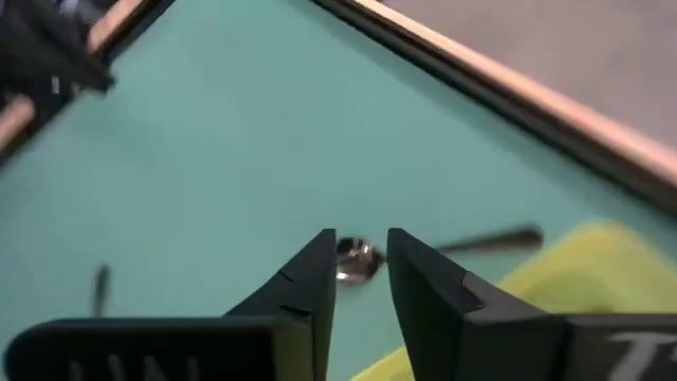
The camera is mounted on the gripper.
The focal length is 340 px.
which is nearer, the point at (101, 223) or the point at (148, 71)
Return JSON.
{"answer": "point at (101, 223)"}

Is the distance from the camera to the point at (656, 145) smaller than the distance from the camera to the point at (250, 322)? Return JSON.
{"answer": false}

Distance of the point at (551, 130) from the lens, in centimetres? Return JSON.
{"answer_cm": 25.9}

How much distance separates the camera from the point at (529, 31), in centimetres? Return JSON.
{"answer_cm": 33.2}

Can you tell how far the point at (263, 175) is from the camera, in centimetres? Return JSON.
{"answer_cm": 36.4}

